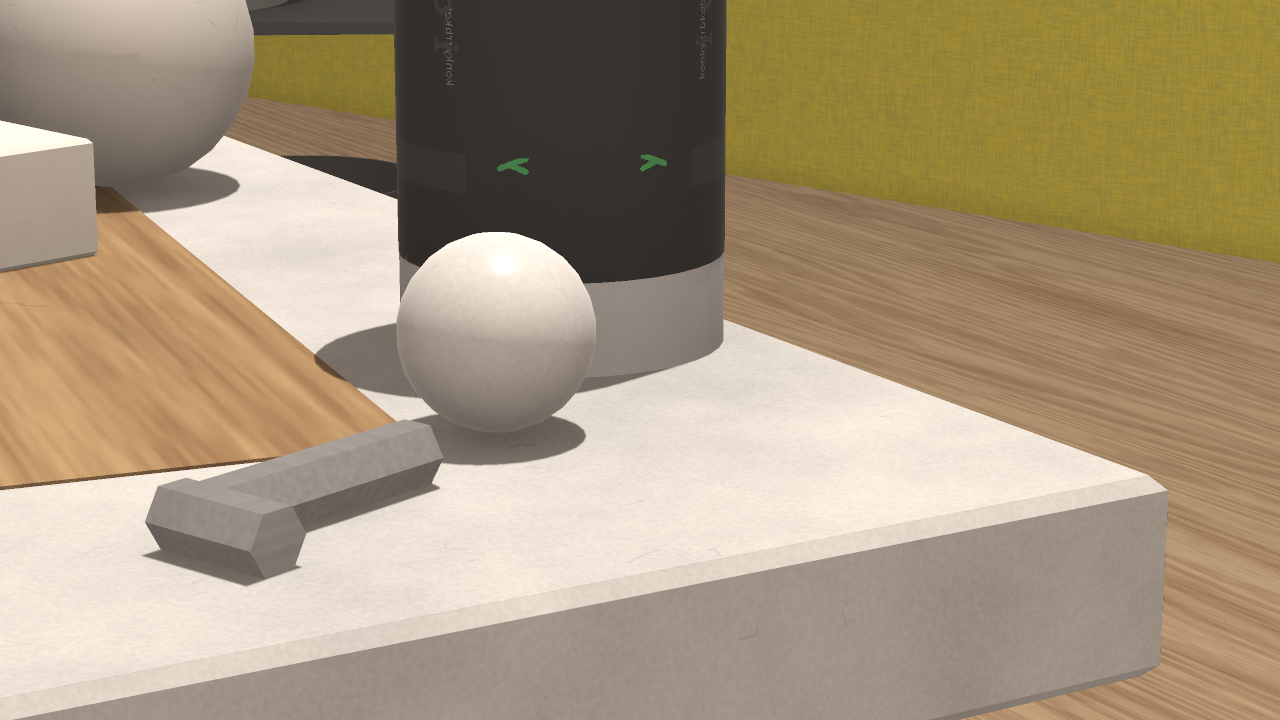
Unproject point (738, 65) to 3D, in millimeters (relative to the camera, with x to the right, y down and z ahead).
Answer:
(144, -429, 4214)

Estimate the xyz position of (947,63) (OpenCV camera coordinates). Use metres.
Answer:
(0.422, -0.406, 3.964)

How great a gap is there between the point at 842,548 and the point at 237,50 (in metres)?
0.25

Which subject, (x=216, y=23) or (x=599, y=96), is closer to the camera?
(x=599, y=96)

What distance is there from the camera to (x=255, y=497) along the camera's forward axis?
14.16 inches

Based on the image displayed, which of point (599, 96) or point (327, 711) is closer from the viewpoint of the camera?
point (327, 711)

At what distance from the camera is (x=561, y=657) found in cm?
35.1

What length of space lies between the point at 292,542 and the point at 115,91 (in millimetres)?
231

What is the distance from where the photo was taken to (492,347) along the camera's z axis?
401 mm

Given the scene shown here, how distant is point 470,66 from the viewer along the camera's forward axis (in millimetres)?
441

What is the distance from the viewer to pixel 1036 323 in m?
3.36

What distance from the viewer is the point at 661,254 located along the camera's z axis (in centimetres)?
45.0

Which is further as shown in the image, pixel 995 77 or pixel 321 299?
pixel 995 77

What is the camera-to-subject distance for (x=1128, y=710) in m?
2.17

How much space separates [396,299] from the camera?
1.646 feet

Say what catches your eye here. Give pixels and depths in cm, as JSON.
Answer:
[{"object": "ball", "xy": [496, 332], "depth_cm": 40.1}]

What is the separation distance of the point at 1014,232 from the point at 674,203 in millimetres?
3449

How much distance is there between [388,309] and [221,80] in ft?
0.35
